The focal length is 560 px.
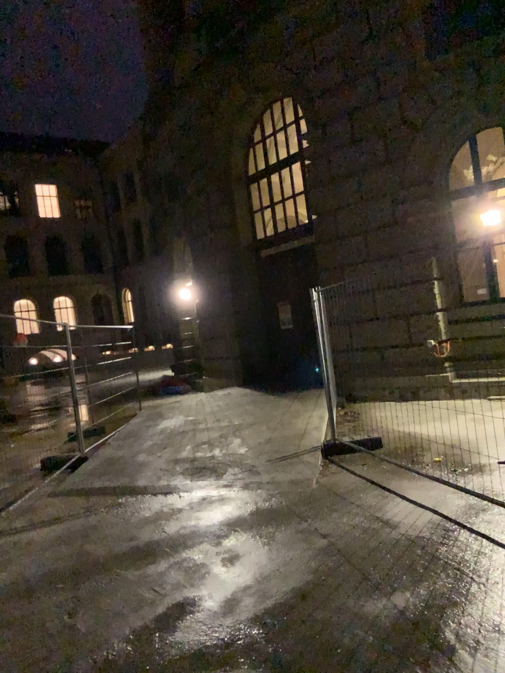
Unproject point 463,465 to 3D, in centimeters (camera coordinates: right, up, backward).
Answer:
(161, -104, -428)

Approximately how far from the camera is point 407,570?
3211mm

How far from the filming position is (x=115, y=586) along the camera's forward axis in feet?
11.3

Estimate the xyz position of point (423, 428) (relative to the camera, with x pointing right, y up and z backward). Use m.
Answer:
(1.43, -0.82, -4.65)

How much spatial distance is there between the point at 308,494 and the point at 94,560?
1858mm

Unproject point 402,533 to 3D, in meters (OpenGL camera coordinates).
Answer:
(1.01, -1.37, -3.75)

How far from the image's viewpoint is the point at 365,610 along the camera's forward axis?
2.83 metres

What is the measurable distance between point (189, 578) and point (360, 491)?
6.13 feet

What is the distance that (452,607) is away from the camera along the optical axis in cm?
279

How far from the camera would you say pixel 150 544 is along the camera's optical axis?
4098 mm

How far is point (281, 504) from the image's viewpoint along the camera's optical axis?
467cm

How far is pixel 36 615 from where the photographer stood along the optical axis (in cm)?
318

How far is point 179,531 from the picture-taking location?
4.31 metres

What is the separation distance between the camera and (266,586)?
3191 millimetres
